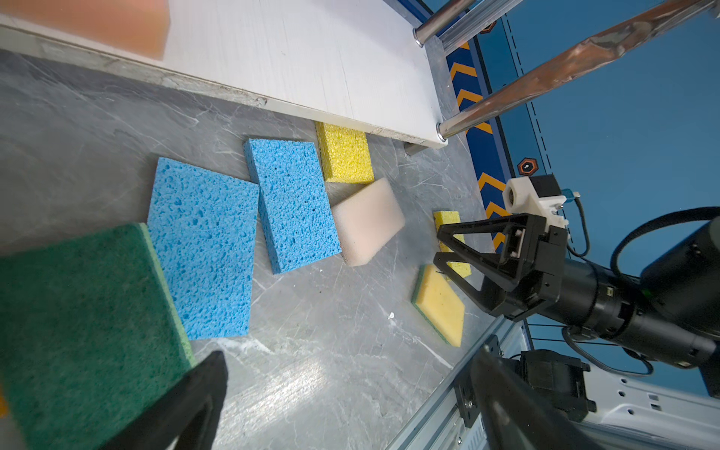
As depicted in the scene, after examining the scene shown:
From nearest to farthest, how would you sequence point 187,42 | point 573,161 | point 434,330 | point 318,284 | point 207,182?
point 187,42, point 207,182, point 318,284, point 434,330, point 573,161

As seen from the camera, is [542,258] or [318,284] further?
[318,284]

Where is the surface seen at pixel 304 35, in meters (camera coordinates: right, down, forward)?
(-0.044, -0.166, 0.241)

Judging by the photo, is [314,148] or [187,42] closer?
[187,42]

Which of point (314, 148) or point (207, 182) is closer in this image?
point (207, 182)

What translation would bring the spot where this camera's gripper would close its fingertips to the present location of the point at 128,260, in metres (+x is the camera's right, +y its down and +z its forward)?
(-0.128, -0.029, 0.052)

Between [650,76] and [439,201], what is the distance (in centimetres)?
49.3

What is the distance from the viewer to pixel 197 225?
0.19m

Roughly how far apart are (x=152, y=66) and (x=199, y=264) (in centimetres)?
12.1

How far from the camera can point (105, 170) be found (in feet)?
0.57

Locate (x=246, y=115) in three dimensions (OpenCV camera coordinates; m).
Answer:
(-0.105, -0.099, 0.254)

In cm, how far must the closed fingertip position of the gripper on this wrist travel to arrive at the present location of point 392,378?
26.6

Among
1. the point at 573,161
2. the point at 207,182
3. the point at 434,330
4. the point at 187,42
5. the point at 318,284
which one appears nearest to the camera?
the point at 187,42

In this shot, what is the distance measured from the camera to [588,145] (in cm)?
58.2

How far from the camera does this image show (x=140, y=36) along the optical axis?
0.13 m

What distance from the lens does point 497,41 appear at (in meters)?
0.69

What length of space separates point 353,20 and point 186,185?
0.26 m

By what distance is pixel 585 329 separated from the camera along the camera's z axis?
0.722 ft

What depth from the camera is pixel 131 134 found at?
0.613 ft

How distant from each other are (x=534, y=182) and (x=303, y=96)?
0.26m

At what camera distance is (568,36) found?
1.953ft

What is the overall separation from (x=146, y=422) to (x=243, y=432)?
0.17 metres

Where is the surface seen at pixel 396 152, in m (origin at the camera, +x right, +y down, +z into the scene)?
(0.078, -0.110, 0.433)

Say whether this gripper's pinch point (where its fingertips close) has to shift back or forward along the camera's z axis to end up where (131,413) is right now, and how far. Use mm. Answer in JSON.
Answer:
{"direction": "forward", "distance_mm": 45}

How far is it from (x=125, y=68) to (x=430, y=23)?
16.70 inches

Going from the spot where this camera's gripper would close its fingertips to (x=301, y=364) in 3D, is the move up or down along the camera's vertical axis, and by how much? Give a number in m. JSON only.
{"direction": "down", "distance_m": 0.076}

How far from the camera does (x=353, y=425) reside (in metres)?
0.27
